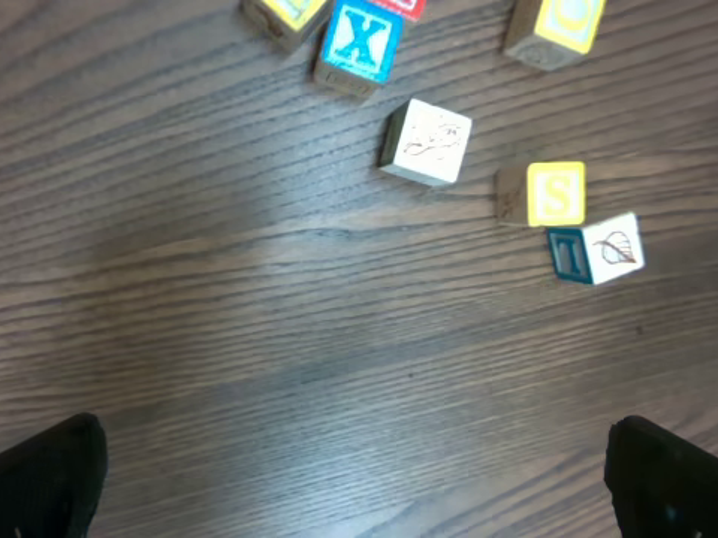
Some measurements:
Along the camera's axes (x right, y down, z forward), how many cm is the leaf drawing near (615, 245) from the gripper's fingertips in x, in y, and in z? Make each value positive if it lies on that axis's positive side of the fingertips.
(13.3, -4.6, 14.5)

